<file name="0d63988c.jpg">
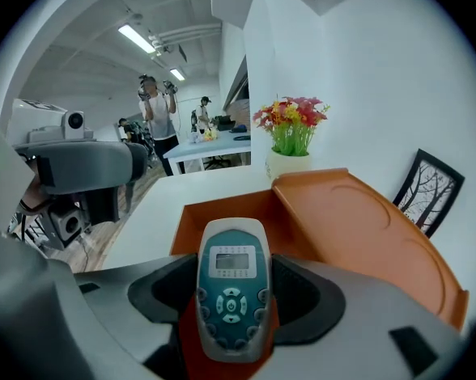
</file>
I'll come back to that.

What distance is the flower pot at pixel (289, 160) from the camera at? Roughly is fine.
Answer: 9 inches
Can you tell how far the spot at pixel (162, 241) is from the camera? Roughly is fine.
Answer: 7 inches
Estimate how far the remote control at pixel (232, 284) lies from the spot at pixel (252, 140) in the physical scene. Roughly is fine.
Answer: 31 inches
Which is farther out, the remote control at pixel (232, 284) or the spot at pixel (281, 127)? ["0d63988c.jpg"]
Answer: the spot at pixel (281, 127)
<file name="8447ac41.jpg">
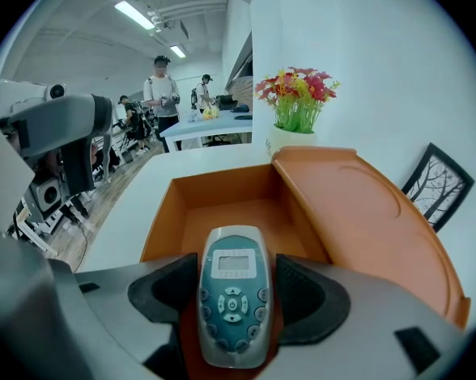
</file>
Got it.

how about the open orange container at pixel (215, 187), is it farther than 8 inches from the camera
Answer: nope
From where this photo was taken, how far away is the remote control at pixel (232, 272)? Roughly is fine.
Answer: 3 inches
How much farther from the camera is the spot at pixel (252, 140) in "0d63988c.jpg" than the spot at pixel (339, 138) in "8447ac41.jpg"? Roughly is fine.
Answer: 17 inches
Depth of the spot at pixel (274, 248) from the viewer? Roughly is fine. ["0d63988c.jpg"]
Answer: 6 inches
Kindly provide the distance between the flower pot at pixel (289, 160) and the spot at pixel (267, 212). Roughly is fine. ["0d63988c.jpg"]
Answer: 5 inches
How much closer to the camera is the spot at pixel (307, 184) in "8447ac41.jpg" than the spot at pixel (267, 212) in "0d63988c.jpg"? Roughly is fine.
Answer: 3 inches
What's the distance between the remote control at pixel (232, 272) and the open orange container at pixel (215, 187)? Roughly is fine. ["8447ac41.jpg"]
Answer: 4 inches
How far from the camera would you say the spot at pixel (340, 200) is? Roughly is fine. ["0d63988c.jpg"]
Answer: 5 inches
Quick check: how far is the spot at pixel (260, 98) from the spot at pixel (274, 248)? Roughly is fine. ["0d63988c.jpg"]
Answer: 22 inches
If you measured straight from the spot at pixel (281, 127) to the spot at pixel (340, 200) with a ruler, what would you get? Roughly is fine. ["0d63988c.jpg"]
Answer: 7 inches
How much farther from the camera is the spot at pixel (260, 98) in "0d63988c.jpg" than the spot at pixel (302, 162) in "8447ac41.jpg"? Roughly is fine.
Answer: 13 inches
